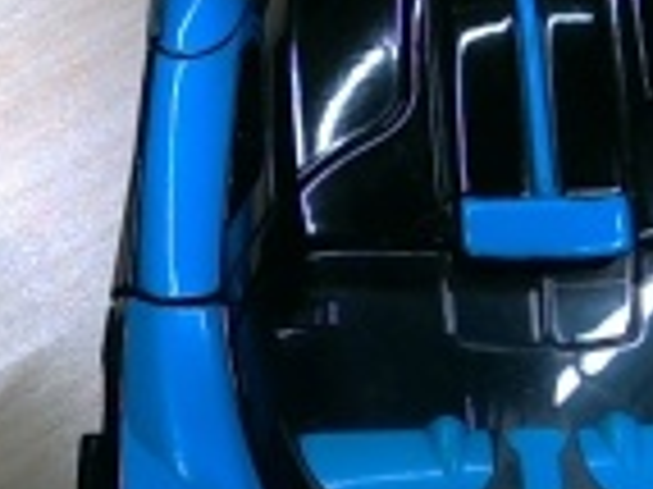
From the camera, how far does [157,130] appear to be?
87 mm

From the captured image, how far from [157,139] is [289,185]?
16 mm

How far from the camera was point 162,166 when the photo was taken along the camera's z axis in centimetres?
8.5

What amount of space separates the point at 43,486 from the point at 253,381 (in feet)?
0.117

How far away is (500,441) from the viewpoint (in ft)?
0.240

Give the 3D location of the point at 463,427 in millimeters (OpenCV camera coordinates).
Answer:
(10, 13, 73)

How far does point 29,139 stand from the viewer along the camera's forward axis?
0.376 feet

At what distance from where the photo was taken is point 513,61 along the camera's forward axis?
0.241ft

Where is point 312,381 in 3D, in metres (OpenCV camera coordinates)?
(-0.001, 0.010, 0.075)

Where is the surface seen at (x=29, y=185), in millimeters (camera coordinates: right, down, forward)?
(-33, -7, 113)

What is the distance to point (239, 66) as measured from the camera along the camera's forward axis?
88 millimetres

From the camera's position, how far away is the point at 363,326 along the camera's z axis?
0.074 meters

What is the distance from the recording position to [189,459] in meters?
0.074

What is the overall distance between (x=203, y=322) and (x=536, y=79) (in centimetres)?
3.2

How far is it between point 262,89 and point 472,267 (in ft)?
0.075

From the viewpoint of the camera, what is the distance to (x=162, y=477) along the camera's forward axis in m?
0.073
